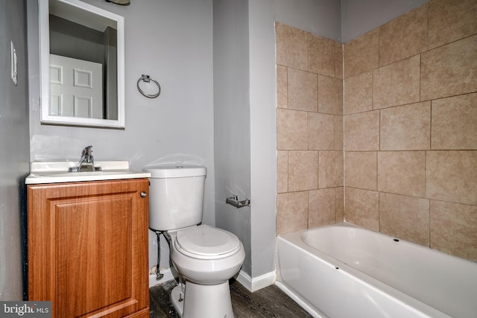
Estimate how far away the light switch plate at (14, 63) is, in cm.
87.7
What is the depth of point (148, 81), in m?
1.683
